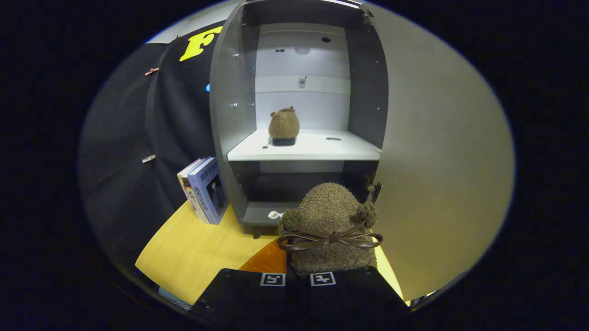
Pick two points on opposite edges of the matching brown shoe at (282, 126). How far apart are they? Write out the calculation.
Physical size ≈ 7.1 cm
Edges: (268, 126), (299, 126)
Apparent size = 299 - 268 = 31 px
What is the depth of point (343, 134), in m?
0.466
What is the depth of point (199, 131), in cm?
57.7
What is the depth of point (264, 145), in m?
0.336
